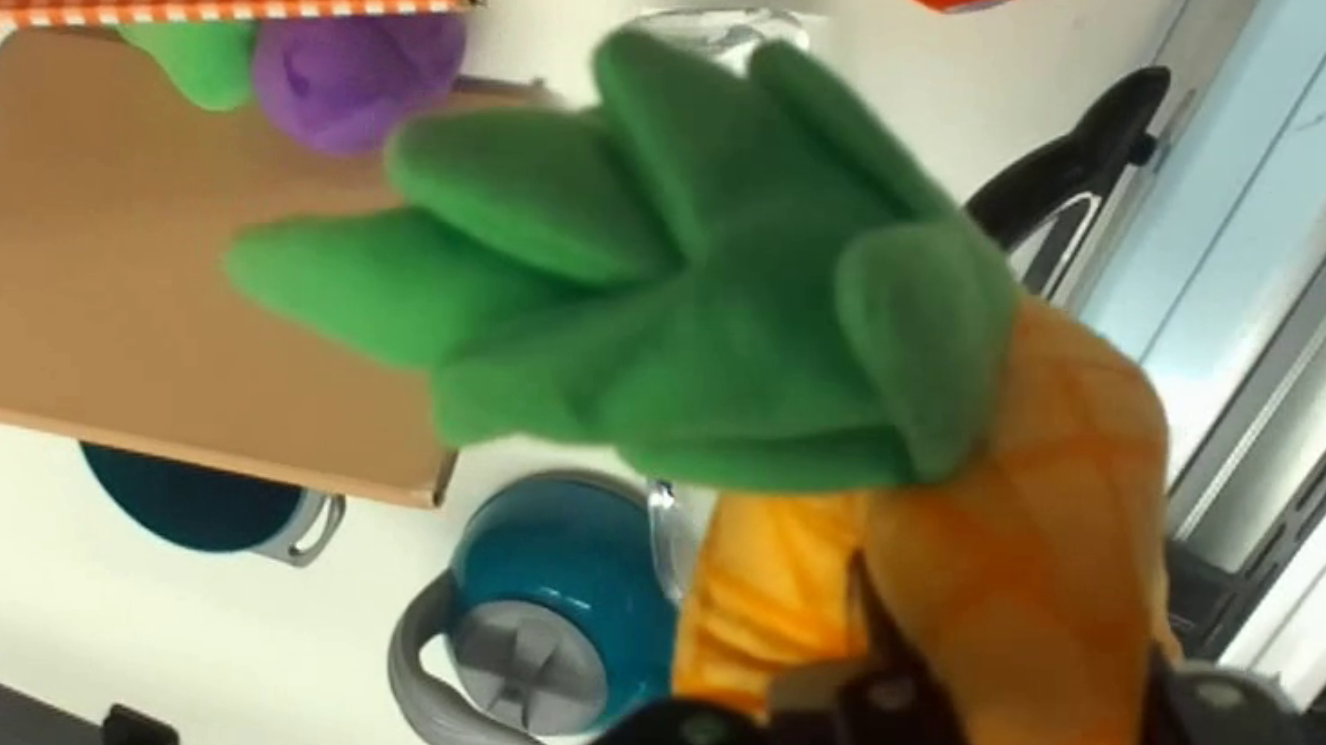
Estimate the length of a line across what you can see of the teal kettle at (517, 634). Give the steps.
Actual size ≈ 12.6 cm
Edges: (400, 711), (649, 548)
Size in the image = √((649 - 400)² + (711 - 548)²) = 298 px
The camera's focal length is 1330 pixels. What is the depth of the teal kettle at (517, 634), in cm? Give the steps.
Depth = focal length · actual size / size in the image = 1330 · 12.6 / 298 = 56.2 cm
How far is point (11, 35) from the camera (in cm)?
57.4
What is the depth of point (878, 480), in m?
0.148
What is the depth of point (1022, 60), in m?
0.488
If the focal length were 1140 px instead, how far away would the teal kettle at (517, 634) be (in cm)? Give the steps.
Depth = focal length · actual size / size in the image = 1140 · 12.6 / 298 = 48.2 cm
